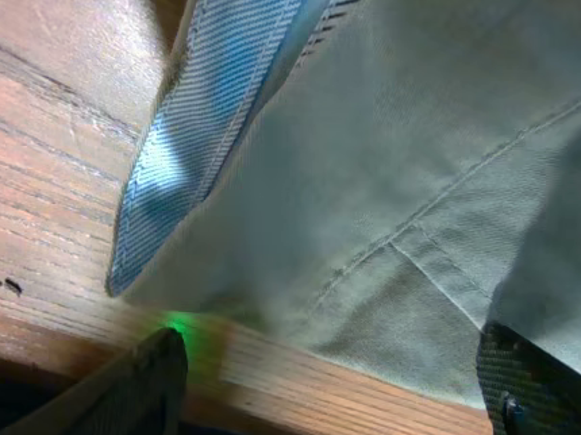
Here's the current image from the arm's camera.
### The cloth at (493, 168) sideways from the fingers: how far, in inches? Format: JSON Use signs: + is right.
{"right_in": 1.3}

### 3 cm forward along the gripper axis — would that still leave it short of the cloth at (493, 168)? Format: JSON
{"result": false}

